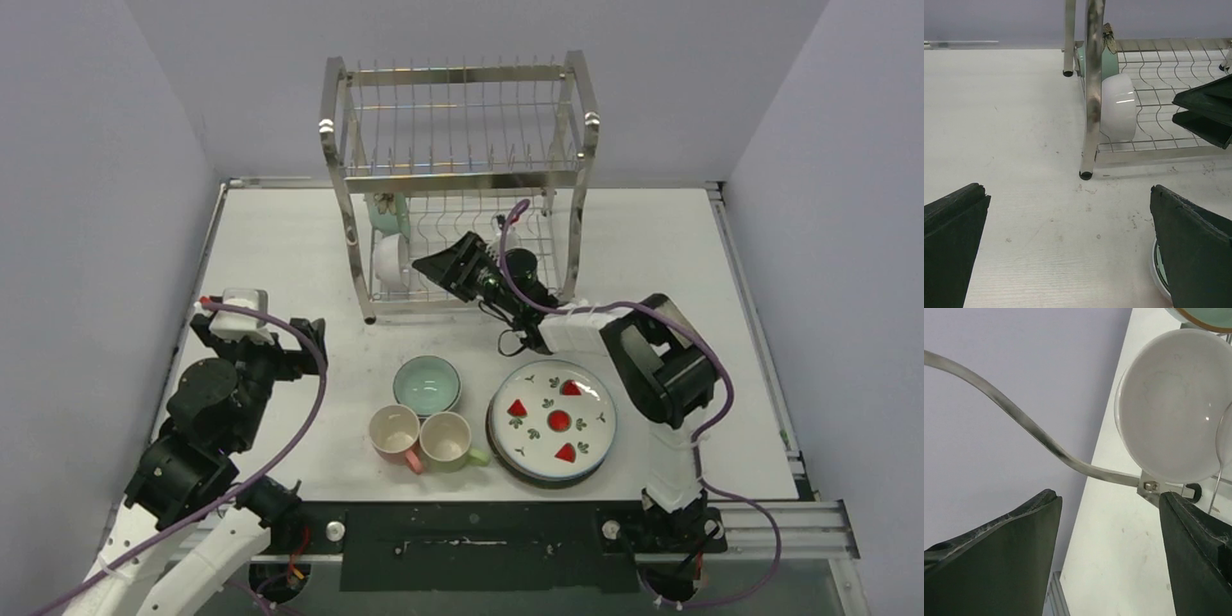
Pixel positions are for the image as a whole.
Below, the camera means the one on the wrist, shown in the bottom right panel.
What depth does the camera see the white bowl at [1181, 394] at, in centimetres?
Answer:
20.9 cm
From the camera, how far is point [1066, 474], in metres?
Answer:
0.677 m
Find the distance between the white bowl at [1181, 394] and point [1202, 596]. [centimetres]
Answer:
16.6 cm
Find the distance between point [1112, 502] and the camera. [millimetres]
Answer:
493 mm
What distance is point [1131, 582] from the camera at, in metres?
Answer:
0.379 m
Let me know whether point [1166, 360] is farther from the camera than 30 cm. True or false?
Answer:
false
